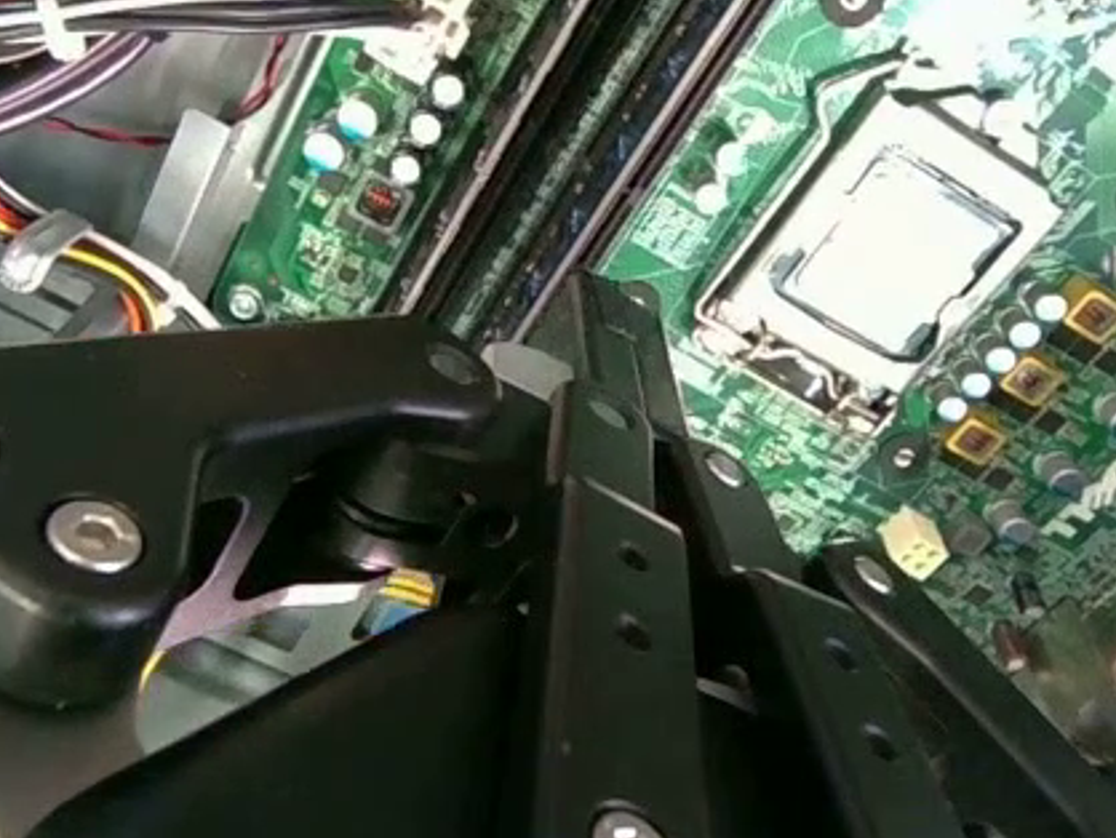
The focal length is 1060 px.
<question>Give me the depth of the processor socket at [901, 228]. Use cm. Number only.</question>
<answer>21.2</answer>
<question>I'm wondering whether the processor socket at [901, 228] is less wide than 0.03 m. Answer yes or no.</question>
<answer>No.</answer>
